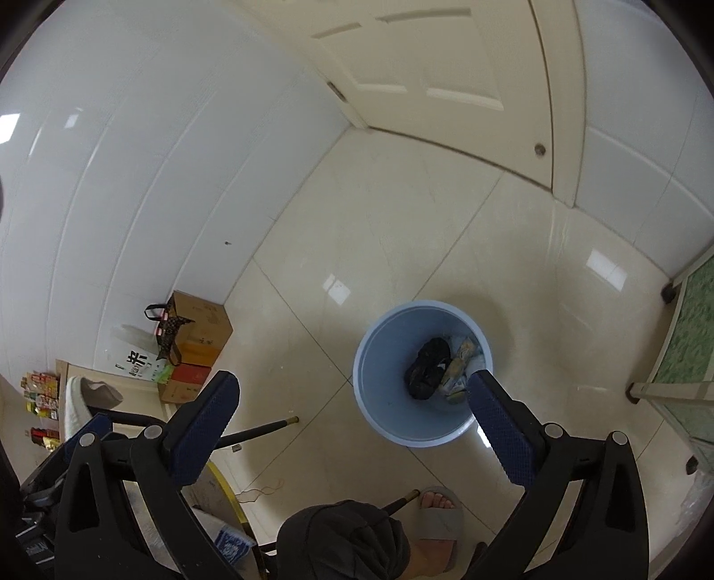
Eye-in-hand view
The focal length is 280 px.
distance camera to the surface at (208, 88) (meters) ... 0.68
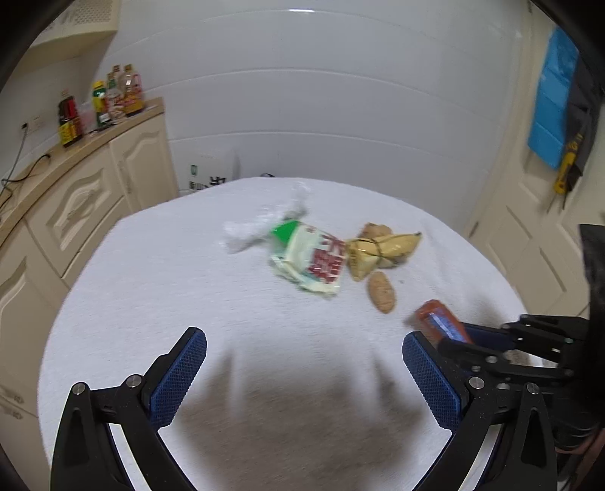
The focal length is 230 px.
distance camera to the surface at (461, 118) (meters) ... 0.79
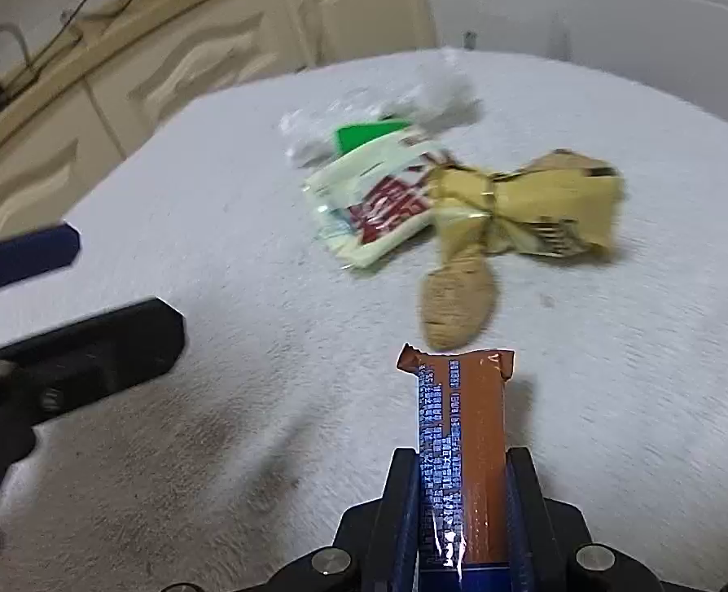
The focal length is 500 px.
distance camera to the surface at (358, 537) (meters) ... 0.08
